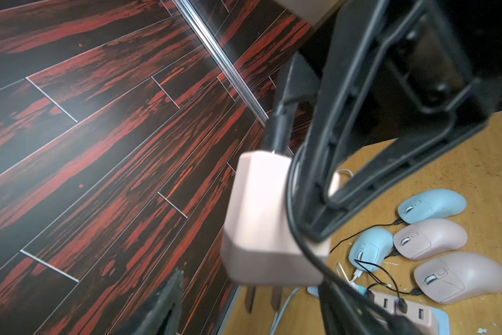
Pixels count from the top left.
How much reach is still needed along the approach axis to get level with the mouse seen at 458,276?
0.124 m
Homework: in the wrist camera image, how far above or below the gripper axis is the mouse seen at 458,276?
down 0.177 m
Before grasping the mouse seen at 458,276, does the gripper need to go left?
no
